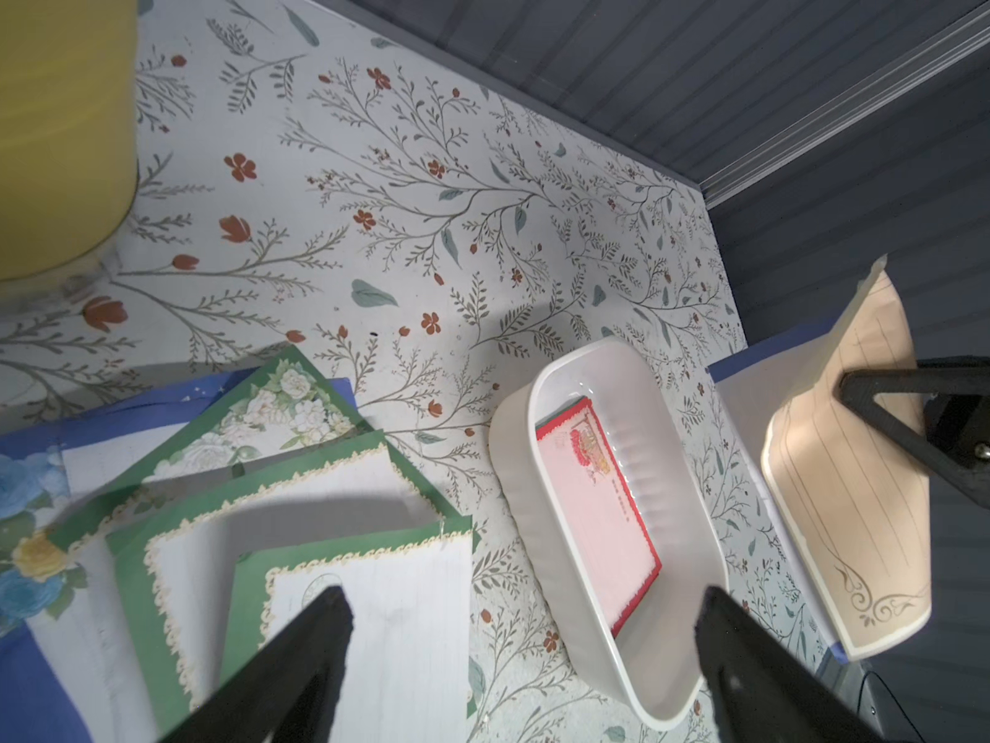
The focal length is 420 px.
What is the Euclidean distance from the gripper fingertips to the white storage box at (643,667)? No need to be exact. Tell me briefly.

30 cm from the fingertips.

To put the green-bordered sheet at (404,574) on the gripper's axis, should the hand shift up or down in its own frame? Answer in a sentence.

Move the gripper down.

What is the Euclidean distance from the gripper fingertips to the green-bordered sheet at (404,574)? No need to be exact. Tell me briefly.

16 cm from the fingertips.

